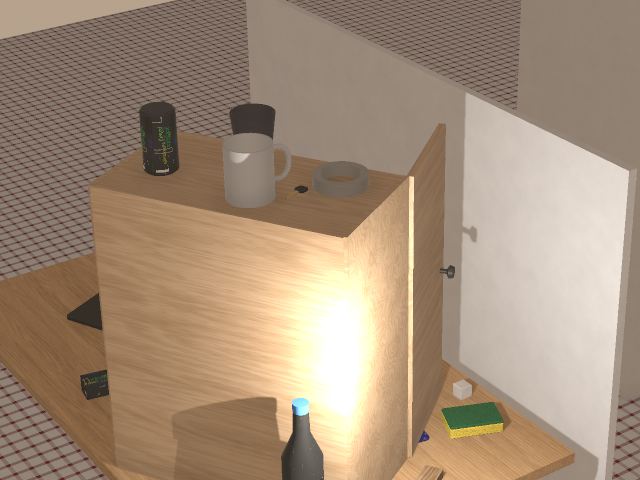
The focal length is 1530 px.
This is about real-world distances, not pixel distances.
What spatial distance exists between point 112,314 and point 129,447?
299 millimetres

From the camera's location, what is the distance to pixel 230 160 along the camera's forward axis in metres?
2.638

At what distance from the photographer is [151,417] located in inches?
115.89

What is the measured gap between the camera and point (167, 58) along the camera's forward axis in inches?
281.27

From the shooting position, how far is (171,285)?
2.776 m

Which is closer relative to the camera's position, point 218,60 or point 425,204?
point 425,204

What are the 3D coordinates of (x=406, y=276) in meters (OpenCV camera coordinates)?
(0.161, 0.068, 2.853)

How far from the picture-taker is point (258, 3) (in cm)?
380.1

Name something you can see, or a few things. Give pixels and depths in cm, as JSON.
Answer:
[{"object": "block", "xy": [462, 389], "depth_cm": 322.3}, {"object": "sponge", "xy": [472, 420], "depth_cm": 311.8}]

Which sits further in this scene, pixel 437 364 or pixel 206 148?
pixel 437 364

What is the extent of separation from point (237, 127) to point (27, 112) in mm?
4011

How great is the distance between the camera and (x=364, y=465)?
2.840 meters

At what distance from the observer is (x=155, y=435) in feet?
9.711

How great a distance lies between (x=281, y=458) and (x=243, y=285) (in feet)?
1.053

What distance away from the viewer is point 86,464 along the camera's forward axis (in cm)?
430.3

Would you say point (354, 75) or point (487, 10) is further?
point (487, 10)

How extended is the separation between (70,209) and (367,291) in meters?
3.230

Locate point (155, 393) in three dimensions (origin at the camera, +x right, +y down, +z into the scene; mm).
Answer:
(-312, 291, 2911)
